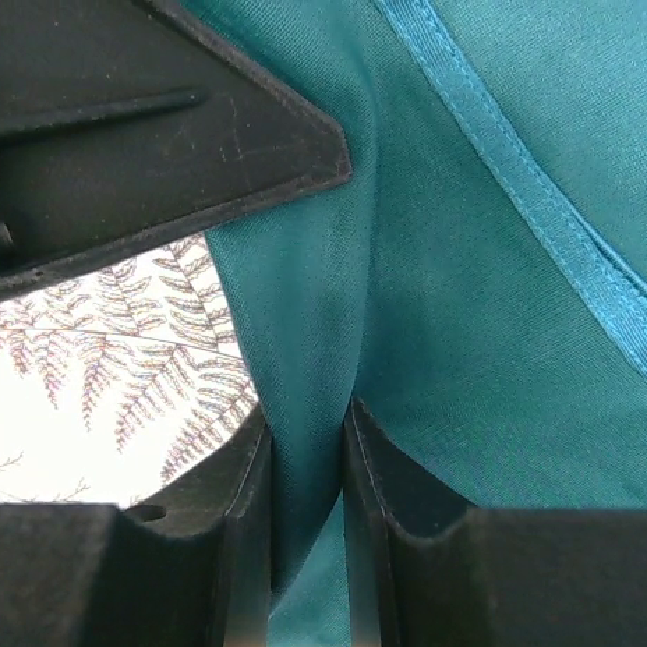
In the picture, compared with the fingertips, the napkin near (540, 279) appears higher.
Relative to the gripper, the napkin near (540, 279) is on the right.
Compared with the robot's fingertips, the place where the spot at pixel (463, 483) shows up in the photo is lower.
